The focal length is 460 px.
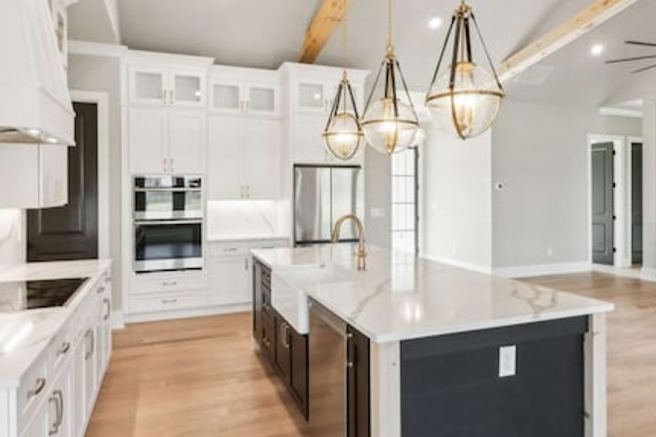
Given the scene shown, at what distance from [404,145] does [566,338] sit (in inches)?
68.1

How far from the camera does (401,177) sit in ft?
31.3

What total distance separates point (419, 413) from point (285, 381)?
64.0 inches

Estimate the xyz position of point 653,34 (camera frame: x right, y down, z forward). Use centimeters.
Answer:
(488, -276, 633)

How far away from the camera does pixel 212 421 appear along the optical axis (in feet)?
10.3

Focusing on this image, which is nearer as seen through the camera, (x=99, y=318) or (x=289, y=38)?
(x=99, y=318)

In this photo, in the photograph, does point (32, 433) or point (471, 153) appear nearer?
point (32, 433)

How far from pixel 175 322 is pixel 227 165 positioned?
6.41 feet

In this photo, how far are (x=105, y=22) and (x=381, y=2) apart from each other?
300 cm

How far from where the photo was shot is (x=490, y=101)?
7.38 ft

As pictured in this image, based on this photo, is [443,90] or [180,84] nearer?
[443,90]

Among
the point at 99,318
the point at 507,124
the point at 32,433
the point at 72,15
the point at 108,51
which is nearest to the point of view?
the point at 32,433

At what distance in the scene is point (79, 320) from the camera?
8.82ft

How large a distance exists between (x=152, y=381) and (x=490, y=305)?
289 cm

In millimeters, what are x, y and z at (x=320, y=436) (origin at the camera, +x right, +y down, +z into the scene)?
(-29, 1167, 2536)

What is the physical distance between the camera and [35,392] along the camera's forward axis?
1808 mm

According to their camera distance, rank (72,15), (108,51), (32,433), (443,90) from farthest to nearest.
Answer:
(108,51) > (72,15) > (443,90) > (32,433)

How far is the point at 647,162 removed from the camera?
23.3 feet

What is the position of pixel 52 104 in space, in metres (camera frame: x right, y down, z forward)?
(-1.47, -0.62, 2.62)

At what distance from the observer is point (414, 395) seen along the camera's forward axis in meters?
1.86

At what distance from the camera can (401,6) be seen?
18.3 ft

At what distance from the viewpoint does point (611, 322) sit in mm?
4875

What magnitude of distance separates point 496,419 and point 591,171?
25.8ft
